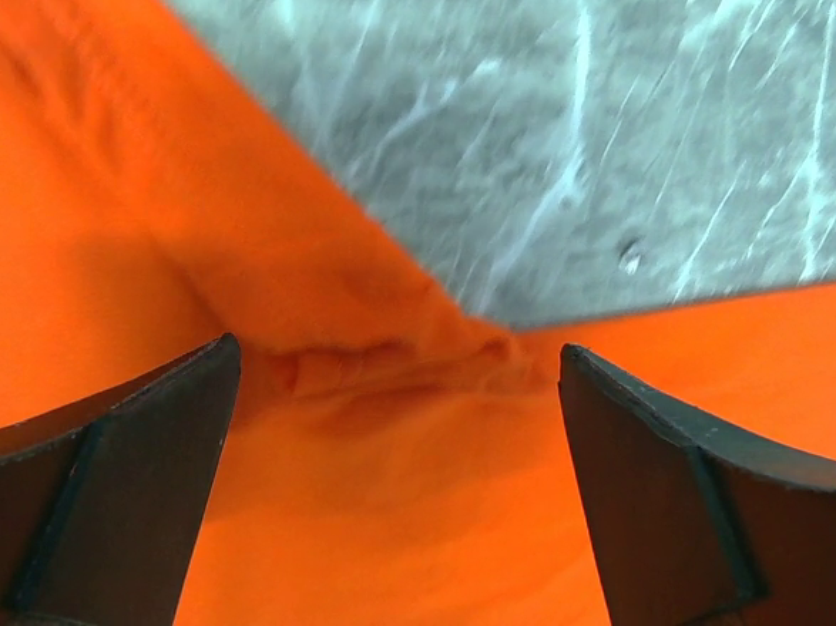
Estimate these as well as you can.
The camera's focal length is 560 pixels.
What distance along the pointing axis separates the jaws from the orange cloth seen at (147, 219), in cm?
2.5
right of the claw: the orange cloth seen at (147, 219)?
No.
